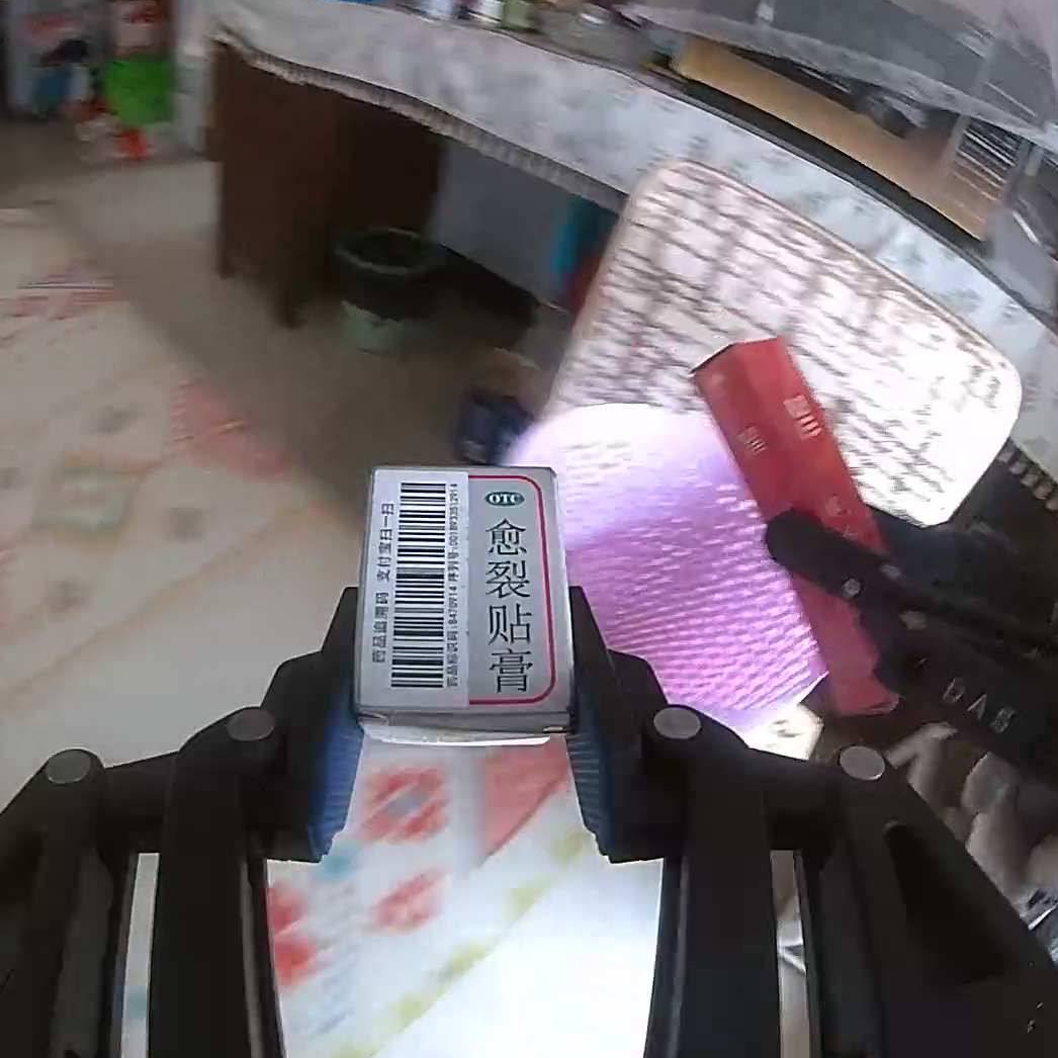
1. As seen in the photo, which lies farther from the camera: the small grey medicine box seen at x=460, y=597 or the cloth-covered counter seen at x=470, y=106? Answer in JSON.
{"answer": "cloth-covered counter"}
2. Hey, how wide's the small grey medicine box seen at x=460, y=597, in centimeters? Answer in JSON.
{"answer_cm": 3.5}
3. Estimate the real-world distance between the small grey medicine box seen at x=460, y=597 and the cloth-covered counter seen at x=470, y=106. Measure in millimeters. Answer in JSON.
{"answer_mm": 1022}
